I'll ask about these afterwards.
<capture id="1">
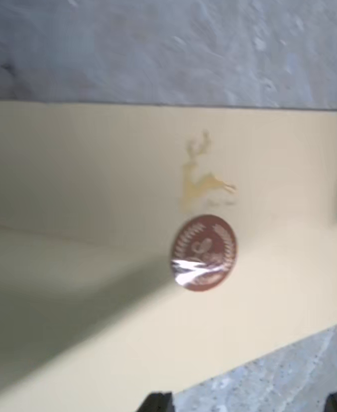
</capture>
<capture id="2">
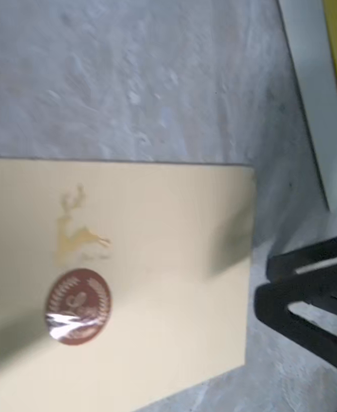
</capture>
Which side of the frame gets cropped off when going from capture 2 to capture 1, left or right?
right

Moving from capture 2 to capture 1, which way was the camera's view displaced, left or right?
left

